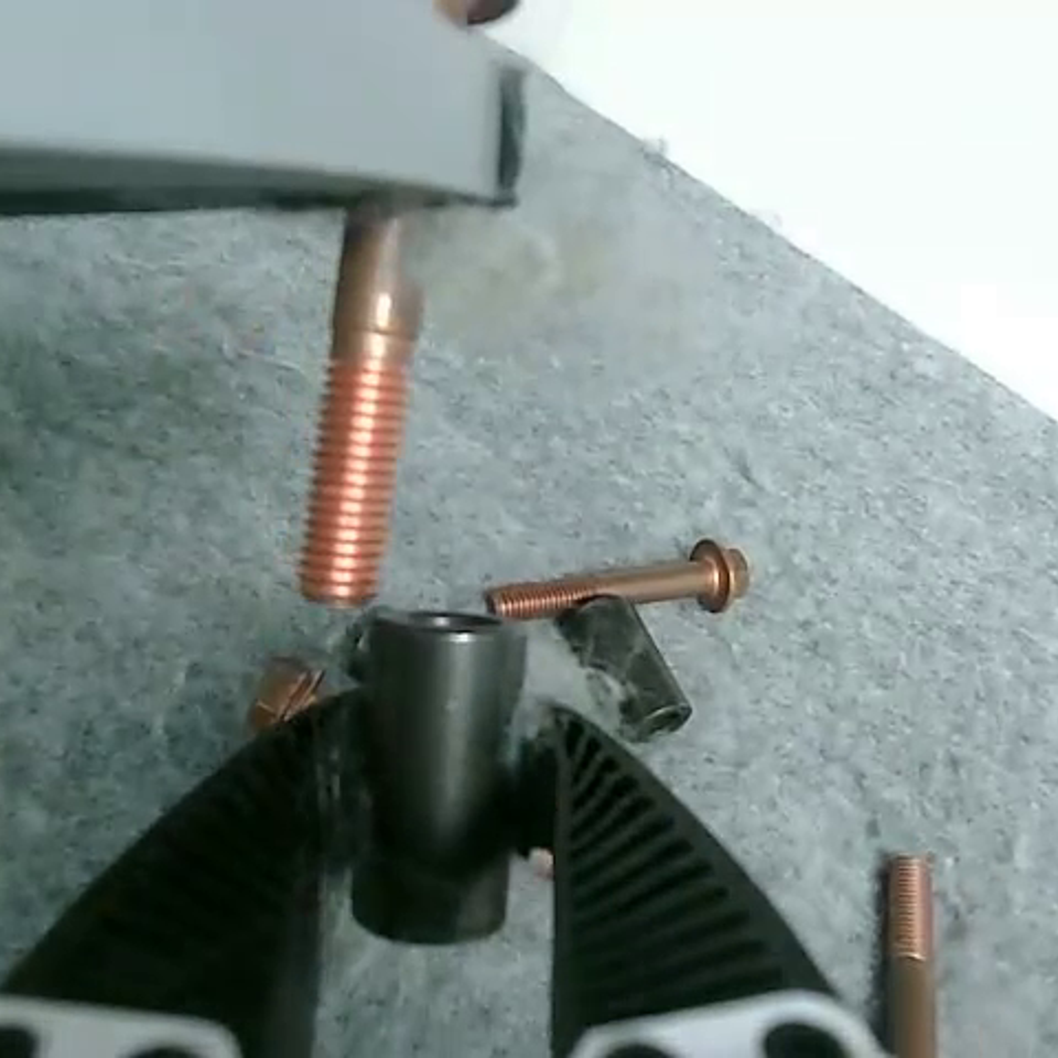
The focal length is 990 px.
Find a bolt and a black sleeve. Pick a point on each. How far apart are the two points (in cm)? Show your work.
Bolt: at (611, 587), depth ≈ 25.7 cm
Black sleeve: at (435, 657), depth ≈ 10.7 cm
Difference in the image plane ≈ 3.7 cm
Depth difference = 25.7 - 10.7 = 15.0 cm
Distance = sqrt(difference in the image plane^2 + depth difference^2) = sqrt(3.7^2 + 15.0^2) = 15.4 cm
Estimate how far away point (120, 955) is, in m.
0.078
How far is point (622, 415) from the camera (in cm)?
32.3
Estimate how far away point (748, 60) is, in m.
0.427
